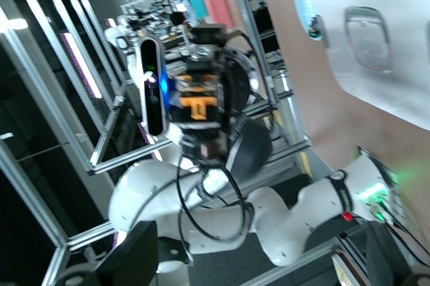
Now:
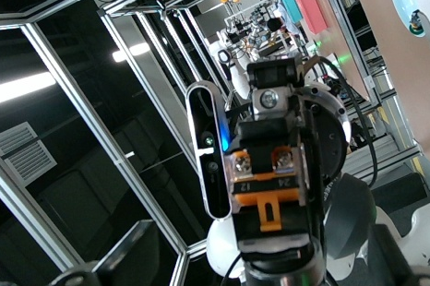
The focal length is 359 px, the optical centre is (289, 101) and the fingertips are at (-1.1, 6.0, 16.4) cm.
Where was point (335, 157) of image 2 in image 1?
[242, 96]
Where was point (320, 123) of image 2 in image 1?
[235, 74]
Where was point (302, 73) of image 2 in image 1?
[226, 39]
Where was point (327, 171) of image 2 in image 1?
[236, 106]
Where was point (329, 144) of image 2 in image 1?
[240, 88]
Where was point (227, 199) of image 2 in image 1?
[161, 122]
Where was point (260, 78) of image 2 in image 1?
[199, 38]
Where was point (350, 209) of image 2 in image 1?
[252, 145]
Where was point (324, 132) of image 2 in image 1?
[237, 80]
